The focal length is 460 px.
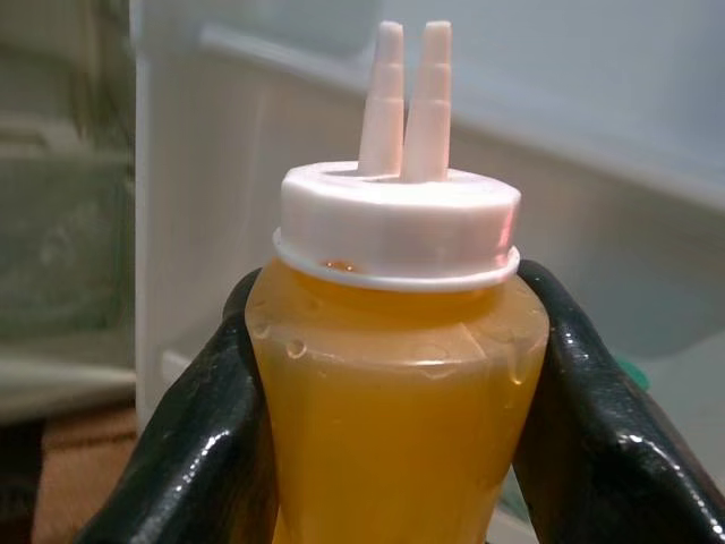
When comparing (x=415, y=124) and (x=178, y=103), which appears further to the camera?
(x=178, y=103)

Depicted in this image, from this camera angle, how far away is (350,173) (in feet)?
0.22

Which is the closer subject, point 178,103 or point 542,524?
point 542,524

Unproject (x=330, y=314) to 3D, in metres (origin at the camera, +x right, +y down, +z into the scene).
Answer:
(-0.004, 0.006, 0.061)

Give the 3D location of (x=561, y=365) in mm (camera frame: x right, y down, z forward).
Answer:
(28, 13, 62)

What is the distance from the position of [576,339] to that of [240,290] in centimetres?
5.1

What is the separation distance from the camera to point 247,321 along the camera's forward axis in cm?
6.5

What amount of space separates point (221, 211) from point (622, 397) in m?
0.30

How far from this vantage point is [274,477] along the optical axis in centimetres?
6.5

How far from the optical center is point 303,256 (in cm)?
6.2

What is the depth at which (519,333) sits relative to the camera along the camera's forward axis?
0.204 ft

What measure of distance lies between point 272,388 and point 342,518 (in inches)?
0.91

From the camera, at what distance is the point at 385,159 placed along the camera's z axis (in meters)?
0.07

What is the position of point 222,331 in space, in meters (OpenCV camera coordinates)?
(-0.020, 0.009, 0.066)

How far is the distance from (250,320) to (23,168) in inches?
18.62

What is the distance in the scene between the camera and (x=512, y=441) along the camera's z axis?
0.07 metres

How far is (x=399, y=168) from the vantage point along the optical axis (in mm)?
66

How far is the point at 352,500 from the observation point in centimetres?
6.4

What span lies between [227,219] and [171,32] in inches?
5.28
